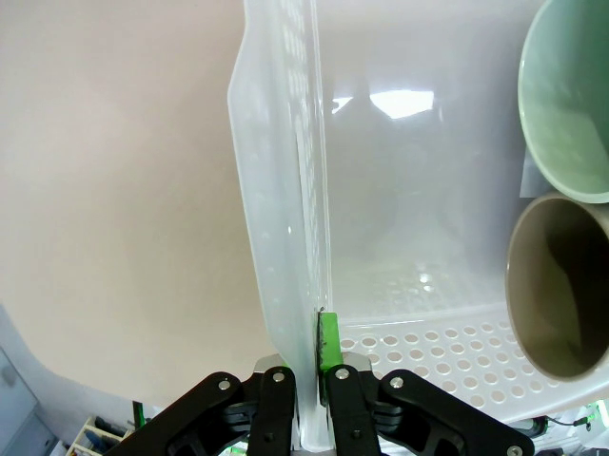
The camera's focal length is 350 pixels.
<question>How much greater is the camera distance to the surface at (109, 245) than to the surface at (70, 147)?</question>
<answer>The gap is 3.4 cm.</answer>
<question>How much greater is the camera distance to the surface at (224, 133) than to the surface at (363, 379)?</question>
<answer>The gap is 8.5 cm.</answer>
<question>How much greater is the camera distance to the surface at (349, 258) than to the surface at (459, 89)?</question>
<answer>The gap is 5.4 cm.</answer>
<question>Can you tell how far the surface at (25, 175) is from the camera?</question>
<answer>Maybe 22.1 cm.</answer>
